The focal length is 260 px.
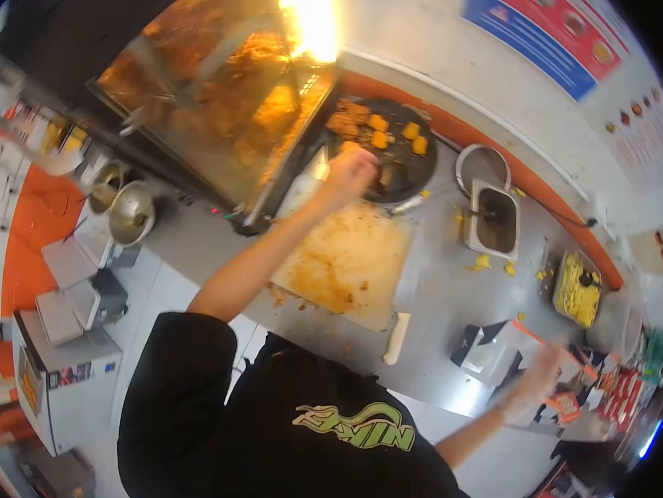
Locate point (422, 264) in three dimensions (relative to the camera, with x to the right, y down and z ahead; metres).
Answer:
(0.223, 0.038, 0.596)

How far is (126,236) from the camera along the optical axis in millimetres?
566

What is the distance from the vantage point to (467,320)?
0.592 m

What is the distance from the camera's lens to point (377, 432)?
238 mm

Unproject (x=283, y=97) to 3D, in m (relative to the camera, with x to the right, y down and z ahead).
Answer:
(-0.097, -0.330, 0.474)

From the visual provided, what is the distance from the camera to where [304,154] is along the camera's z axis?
0.619 m

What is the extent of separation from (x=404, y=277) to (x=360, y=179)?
0.286 meters

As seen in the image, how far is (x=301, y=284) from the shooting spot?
0.597 m

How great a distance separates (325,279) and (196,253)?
379mm

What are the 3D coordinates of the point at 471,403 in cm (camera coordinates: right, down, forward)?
(42.9, 44.8, 56.7)

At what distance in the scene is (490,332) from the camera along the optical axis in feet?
1.632

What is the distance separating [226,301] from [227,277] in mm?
34

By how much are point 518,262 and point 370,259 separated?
0.471 metres

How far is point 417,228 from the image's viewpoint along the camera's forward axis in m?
0.610

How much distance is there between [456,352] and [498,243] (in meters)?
0.304

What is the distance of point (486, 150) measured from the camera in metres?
0.584

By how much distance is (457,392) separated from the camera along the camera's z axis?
1.838 feet

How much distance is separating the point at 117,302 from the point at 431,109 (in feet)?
6.519
